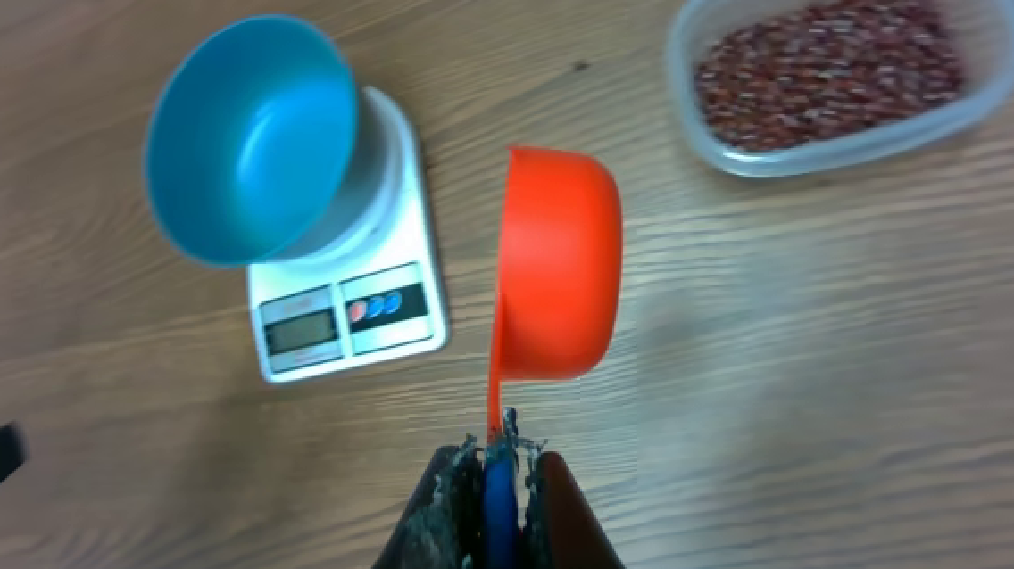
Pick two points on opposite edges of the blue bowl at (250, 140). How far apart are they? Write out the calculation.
Physical size ≈ 16.7 cm
Opposite edges: (196, 257), (305, 24)
Size in pixels = sqrt((305 - 196)^2 + (257 - 24)^2) = 257 px
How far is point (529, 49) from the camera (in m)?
0.431
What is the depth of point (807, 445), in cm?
33.5
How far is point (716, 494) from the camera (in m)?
0.346
